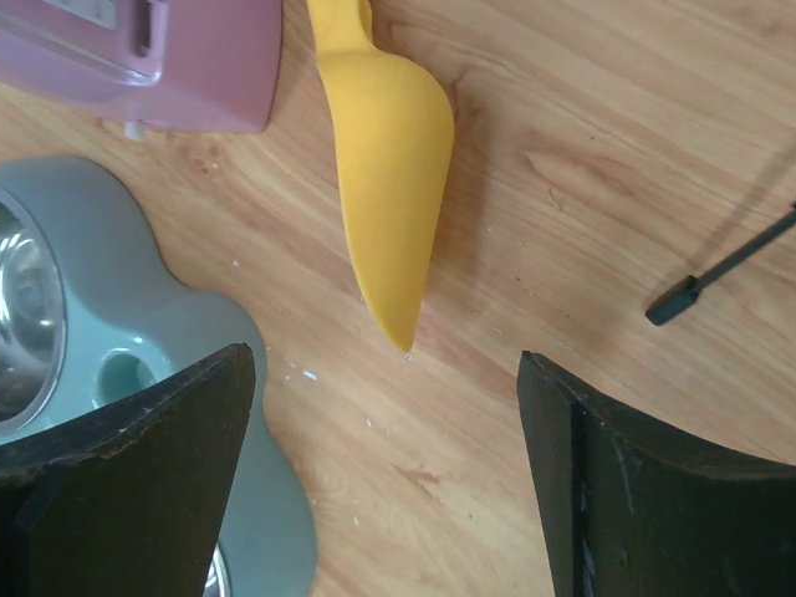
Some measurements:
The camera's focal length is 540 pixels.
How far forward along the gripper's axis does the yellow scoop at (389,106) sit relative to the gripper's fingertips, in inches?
roughly 3.5 inches
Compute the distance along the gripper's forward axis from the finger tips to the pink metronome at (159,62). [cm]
roughly 12.1 centimetres
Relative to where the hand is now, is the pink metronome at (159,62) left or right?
left
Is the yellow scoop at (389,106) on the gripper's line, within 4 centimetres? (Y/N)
Y
